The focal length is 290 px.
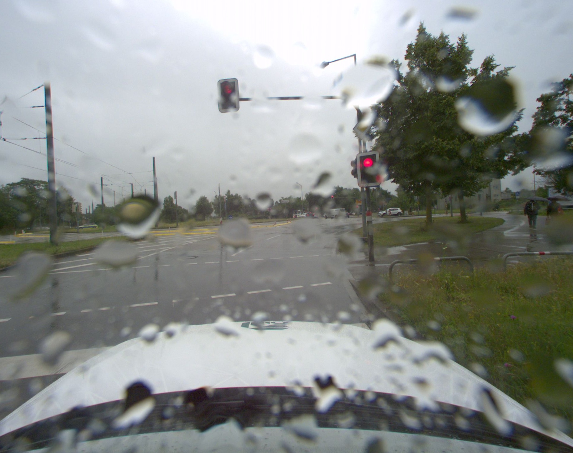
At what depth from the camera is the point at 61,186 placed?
67.7 meters

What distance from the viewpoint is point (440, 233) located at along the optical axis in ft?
50.3

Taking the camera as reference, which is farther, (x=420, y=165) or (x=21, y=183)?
(x=21, y=183)

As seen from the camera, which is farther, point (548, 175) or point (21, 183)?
point (21, 183)

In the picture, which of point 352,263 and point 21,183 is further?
point 21,183

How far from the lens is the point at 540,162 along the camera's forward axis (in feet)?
138

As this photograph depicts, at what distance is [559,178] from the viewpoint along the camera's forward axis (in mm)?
36523

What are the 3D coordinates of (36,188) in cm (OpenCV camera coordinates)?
(-6667, -1005, 6952)

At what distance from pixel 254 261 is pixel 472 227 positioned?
16809 mm

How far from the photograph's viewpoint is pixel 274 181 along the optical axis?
4540cm

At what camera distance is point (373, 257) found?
8.78 m

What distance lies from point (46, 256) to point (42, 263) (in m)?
0.63

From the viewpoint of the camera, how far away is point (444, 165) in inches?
586

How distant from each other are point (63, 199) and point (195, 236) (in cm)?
6990

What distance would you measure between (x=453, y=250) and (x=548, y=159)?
39.4 m

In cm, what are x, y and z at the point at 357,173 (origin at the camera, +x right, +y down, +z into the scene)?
(202, -154, 855)

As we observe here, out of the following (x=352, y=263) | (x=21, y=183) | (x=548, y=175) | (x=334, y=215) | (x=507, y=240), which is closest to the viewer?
(x=352, y=263)

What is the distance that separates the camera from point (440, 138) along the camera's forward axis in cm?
1403

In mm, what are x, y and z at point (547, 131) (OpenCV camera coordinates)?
(33339, -12208, 39740)

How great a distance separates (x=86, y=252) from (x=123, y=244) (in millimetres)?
3202

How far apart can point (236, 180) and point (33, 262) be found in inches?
1062

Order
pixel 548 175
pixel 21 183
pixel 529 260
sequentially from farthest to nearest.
pixel 21 183 > pixel 548 175 > pixel 529 260

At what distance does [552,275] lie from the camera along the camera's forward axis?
16.4 feet
